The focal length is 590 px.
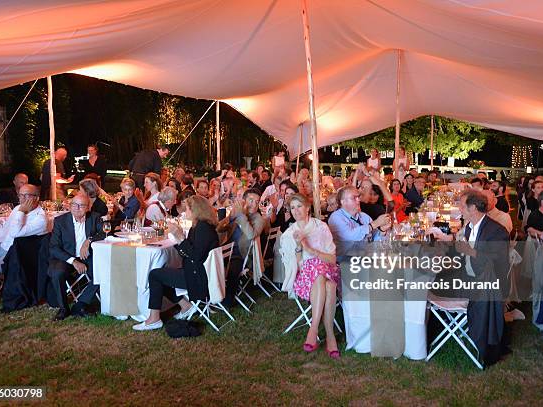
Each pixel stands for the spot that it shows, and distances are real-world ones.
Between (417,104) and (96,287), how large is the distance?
938cm

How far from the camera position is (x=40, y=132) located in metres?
20.3

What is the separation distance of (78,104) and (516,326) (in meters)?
21.3

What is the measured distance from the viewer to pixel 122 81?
8811mm

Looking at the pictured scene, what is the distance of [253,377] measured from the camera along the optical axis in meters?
4.32

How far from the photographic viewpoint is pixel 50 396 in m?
4.02

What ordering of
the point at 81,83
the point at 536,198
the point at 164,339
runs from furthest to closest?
the point at 81,83 > the point at 536,198 > the point at 164,339

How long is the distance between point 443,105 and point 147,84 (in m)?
6.97

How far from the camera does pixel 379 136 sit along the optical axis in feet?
74.8

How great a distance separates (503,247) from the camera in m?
4.29

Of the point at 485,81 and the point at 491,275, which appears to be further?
the point at 485,81

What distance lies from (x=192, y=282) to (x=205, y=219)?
0.57 meters

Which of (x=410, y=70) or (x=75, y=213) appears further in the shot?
(x=410, y=70)

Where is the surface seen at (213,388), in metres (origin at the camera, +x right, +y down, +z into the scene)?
(-0.41, 1.30, 4.13)

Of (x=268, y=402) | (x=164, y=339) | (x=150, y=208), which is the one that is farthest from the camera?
(x=150, y=208)

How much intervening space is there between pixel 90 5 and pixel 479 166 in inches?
849

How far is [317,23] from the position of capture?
22.9ft

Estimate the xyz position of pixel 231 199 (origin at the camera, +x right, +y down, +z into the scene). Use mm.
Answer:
(-573, -57, 8435)

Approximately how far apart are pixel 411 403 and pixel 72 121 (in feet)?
71.5

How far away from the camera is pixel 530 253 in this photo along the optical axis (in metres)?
6.00

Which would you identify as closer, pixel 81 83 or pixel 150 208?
pixel 150 208

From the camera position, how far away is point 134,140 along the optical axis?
2498 cm

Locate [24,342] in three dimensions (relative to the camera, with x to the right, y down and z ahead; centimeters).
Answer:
(-210, 118, 504)
